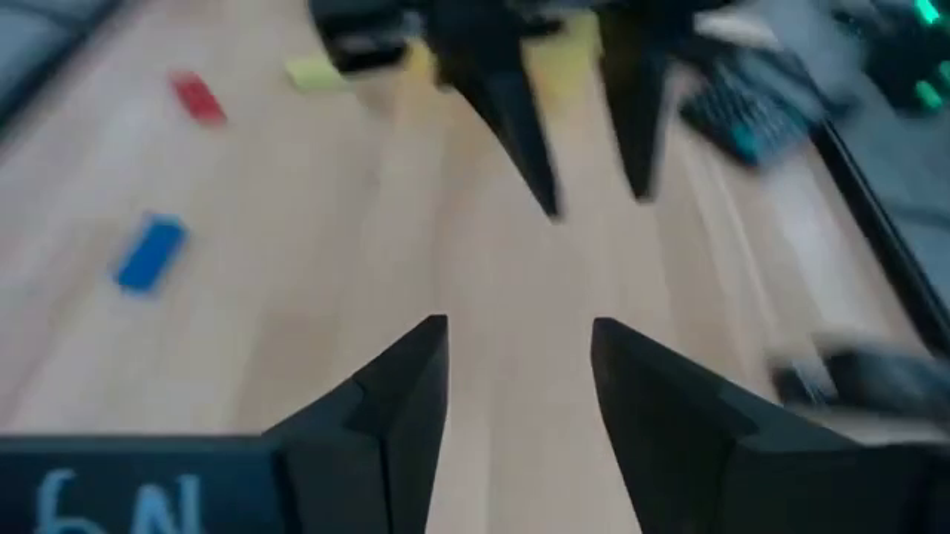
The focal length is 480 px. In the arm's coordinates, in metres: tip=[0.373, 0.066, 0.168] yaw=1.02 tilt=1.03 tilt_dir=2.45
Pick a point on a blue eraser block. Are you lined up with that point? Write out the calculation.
Blue eraser block: pixel (156, 249)
Going straight down, the gripper lands at: (420, 501)
Error right in the picture ≈ -0.167 m
Error up in the picture ≈ 0.127 m
Picture right, in the arm's axes = (cos(yaw), sin(yaw)) = (cos(1.02), sin(1.02)) = (0.523, 0.852)
Picture up, in the arm's axes = (-sin(yaw), cos(yaw)) = (-0.852, 0.523)
Move = error right × picture right + error up × picture up = -0.167 × (0.523, 0.852) + 0.127 × (-0.852, 0.523) = (-0.196, -0.076) m
Target = tip + move = (0.373, 0.066) + (-0.196, -0.076) = (0.177, -0.010) m
Distance to move = √((-0.196)² + (-0.076)²) = 0.210 m
Lined up (within 0.02 m)? 0.210 ≥ 0.02, so no
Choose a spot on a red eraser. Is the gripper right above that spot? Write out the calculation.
Red eraser: pixel (196, 97)
Going straight down, the gripper lands at: (420, 501)
Error right in the picture ≈ -0.189 m
Error up in the picture ≈ 0.264 m
Picture right, in the arm's axes = (cos(yaw), sin(yaw)) = (cos(1.02), sin(1.02)) = (0.523, 0.852)
Picture up, in the arm's axes = (-sin(yaw), cos(yaw)) = (-0.852, 0.523)
Move = error right × picture right + error up × picture up = -0.189 × (0.523, 0.852) + 0.264 × (-0.852, 0.523) = (-0.324, -0.023) m
Target = tip + move = (0.373, 0.066) + (-0.324, -0.023) = (0.049, 0.043) m
Distance to move = √((-0.324)² + (-0.023)²) = 0.325 m
Lined up (within 0.02 m)? 0.325 ≥ 0.02, so no
